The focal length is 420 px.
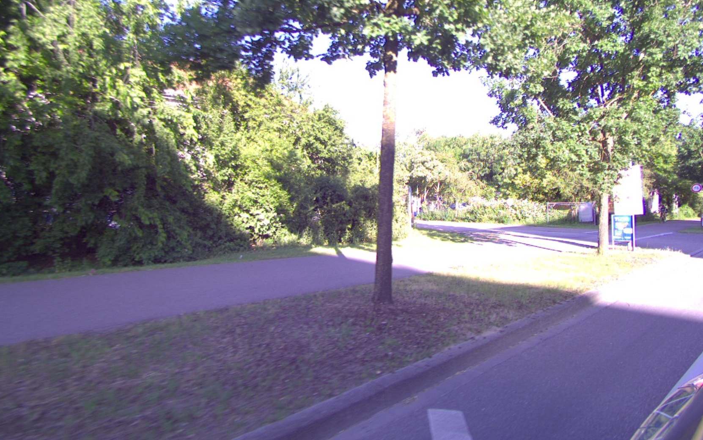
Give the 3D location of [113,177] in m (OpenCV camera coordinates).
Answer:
(-5.73, -0.97, 9.79)

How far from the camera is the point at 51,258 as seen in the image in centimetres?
1119

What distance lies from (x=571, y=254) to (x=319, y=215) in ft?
30.1

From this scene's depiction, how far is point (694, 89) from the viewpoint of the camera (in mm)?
11959

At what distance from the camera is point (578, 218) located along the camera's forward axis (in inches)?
1488

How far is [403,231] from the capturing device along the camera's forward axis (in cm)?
1773

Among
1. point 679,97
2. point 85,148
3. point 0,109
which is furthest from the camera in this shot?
point 679,97

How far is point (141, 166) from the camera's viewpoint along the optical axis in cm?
1099

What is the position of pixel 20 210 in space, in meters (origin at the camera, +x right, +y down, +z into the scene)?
(-7.65, -0.21, 9.33)

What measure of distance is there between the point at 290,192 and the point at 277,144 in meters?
2.38

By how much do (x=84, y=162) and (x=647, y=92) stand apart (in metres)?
15.1

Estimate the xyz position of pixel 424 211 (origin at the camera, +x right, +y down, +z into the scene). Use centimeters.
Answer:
(720, -77, 4234)

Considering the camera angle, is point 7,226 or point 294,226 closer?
point 7,226

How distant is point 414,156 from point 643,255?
3143 centimetres

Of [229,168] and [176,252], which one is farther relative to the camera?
[229,168]

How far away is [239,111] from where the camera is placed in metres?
16.3

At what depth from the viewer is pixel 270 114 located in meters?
16.4

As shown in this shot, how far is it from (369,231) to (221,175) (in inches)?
252

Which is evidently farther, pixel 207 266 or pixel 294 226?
pixel 294 226

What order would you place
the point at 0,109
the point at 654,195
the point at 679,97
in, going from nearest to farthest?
the point at 0,109
the point at 679,97
the point at 654,195

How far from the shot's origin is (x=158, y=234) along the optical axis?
982cm

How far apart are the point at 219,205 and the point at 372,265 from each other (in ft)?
19.4

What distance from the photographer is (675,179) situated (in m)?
45.8
